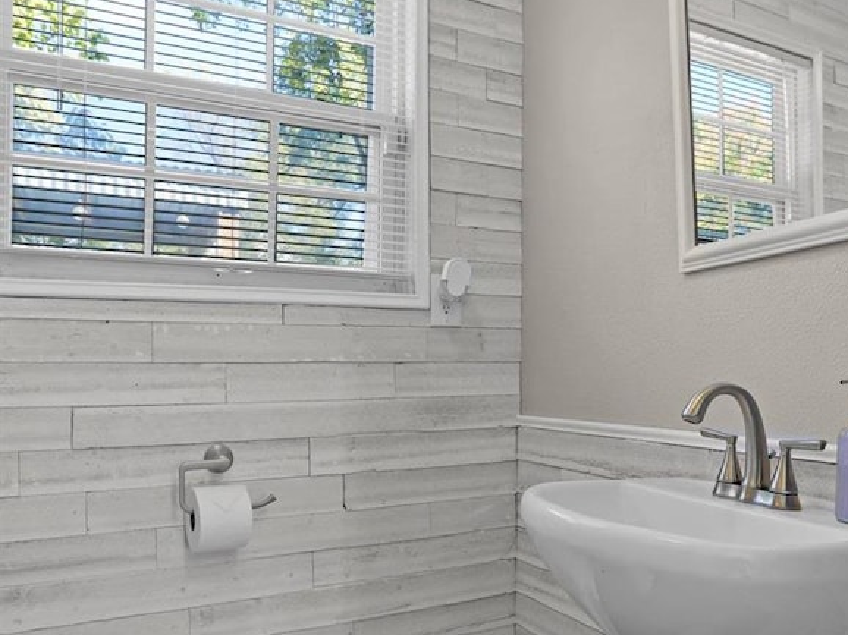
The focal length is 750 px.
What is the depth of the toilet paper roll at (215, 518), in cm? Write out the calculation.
Endpoints: (219, 483), (219, 553)
Actual span: about 14.2 cm
Span in the image = 553 - 483 = 70 px
Distance = focal length * actual span / span in the image = 750 * 14.2 / 70 = 152.1 cm
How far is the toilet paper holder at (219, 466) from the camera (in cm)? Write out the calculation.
Endpoints: (177, 496), (276, 496)
Actual span: about 21.1 cm
Span in the image = 276 - 177 = 99 px
Distance = focal length * actual span / span in the image = 750 * 21.1 / 99 = 159.8 cm
